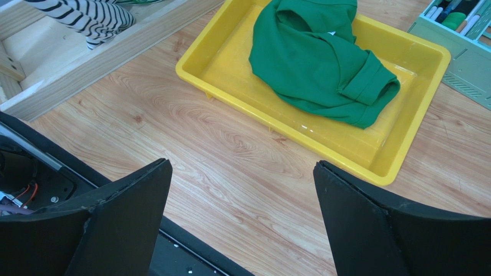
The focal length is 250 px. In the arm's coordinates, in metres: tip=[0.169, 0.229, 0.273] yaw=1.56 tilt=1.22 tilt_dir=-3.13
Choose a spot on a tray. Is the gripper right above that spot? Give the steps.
Tray: at (367, 151)
Where the gripper would land: (257, 201)
Error right in the picture ≈ 0.182 m
Error up in the picture ≈ 0.075 m
Picture right, in the arm's axes = (cos(yaw), sin(yaw)) = (cos(1.56), sin(1.56)) = (0.011, 1.000)
Picture up, in the arm's axes = (-sin(yaw), cos(yaw)) = (-1.000, 0.011)
Move = error right × picture right + error up × picture up = 0.182 × (0.011, 1.000) + 0.075 × (-1.000, 0.011) = (-0.073, 0.183) m
Target = tip + move = (0.169, 0.229) + (-0.073, 0.183) = (0.096, 0.412) m
Distance to move = √((-0.073)² + 0.183²) = 0.197 m
Lined up (within 0.02 m)? 0.197 ≥ 0.02, so no
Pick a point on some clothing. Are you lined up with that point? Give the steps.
Clothing: at (328, 77)
Where the gripper would land: (257, 201)
Error right in the picture ≈ 0.122 m
Error up in the picture ≈ 0.189 m
Picture right, in the arm's axes = (cos(yaw), sin(yaw)) = (cos(1.56), sin(1.56)) = (0.011, 1.000)
Picture up, in the arm's axes = (-sin(yaw), cos(yaw)) = (-1.000, 0.011)
Move = error right × picture right + error up × picture up = 0.122 × (0.011, 1.000) + 0.189 × (-1.000, 0.011) = (-0.188, 0.124) m
Target = tip + move = (0.169, 0.229) + (-0.188, 0.124) = (-0.019, 0.353) m
Distance to move = √((-0.188)² + 0.124²) = 0.225 m
Lined up (within 0.02 m)? 0.225 ≥ 0.02, so no
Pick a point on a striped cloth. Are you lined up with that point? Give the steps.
Striped cloth: at (96, 17)
Where the gripper would land: (257, 201)
Error right in the picture ≈ -0.240 m
Error up in the picture ≈ 0.272 m
Picture right, in the arm's axes = (cos(yaw), sin(yaw)) = (cos(1.56), sin(1.56)) = (0.011, 1.000)
Picture up, in the arm's axes = (-sin(yaw), cos(yaw)) = (-1.000, 0.011)
Move = error right × picture right + error up × picture up = -0.240 × (0.011, 1.000) + 0.272 × (-1.000, 0.011) = (-0.275, -0.237) m
Target = tip + move = (0.169, 0.229) + (-0.275, -0.237) = (-0.106, -0.008) m
Distance to move = √((-0.275)² + (-0.237)²) = 0.363 m
Lined up (within 0.02 m)? 0.363 ≥ 0.02, so no
